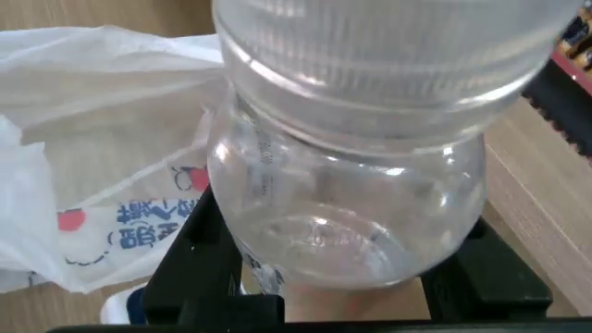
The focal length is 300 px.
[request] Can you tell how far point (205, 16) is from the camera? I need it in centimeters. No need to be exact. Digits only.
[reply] 61
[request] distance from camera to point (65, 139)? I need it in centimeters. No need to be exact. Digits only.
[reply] 34
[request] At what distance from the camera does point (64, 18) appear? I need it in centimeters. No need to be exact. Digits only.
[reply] 45
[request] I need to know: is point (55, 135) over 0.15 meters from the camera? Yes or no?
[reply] Yes
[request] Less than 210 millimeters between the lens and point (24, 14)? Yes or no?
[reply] No
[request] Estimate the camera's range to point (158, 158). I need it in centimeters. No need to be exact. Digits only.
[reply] 38
